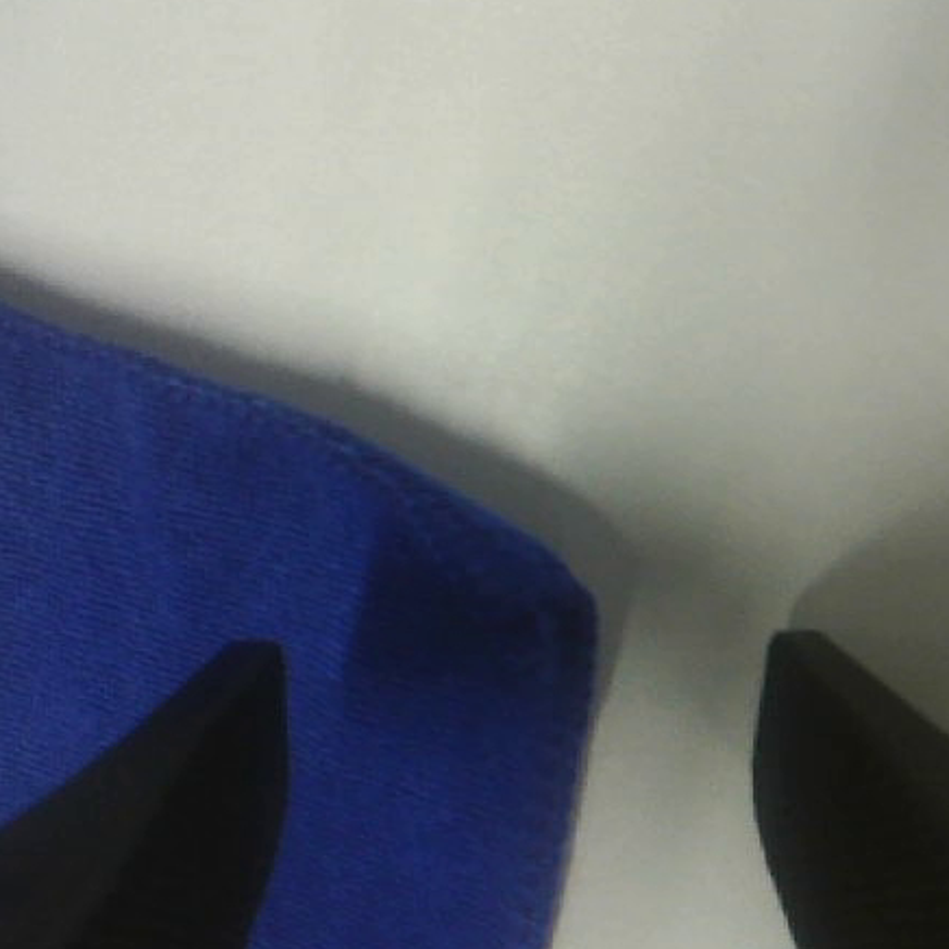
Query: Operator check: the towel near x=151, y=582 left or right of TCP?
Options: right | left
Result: left
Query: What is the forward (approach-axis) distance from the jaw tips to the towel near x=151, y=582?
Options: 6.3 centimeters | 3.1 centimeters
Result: 3.1 centimeters
